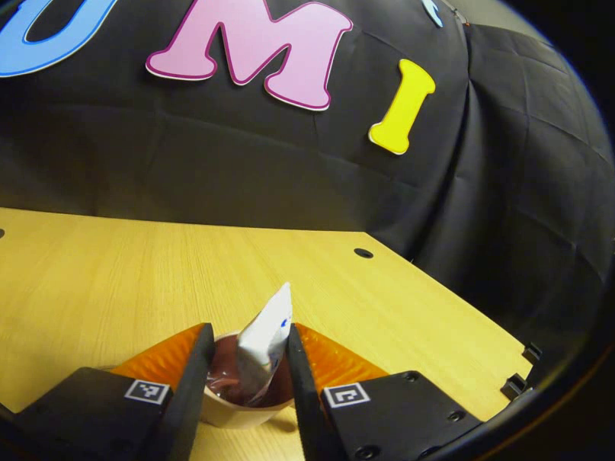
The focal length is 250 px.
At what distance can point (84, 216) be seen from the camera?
1.151 ft

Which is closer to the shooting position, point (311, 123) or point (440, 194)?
point (311, 123)

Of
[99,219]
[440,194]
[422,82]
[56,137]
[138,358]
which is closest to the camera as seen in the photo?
[138,358]

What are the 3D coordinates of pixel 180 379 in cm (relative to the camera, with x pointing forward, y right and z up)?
(7.4, -4.8, -7.3)

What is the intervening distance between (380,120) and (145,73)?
0.51m

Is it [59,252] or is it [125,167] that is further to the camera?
[125,167]

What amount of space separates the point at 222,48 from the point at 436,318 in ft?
2.24

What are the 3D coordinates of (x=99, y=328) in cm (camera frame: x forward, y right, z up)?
(17.6, -22.0, -13.0)

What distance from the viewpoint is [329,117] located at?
46.6 centimetres

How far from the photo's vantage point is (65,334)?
0.454ft

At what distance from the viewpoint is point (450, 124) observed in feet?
2.12

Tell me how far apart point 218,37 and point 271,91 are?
0.512 feet

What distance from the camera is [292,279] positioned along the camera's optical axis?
1.373ft

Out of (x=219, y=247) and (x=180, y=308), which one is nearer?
(x=180, y=308)

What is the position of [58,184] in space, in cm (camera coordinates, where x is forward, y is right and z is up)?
(27.7, -47.2, 10.0)

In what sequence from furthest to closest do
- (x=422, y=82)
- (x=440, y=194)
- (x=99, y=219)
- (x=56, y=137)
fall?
(x=440, y=194), (x=422, y=82), (x=99, y=219), (x=56, y=137)

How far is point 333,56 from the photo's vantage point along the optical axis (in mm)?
381

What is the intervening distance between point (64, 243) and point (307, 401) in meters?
0.45

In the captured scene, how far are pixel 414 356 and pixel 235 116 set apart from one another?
0.54 meters

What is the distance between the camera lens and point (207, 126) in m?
0.37

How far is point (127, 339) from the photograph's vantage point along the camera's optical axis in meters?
0.18

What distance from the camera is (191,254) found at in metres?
0.39

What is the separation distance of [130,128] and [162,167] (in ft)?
0.35
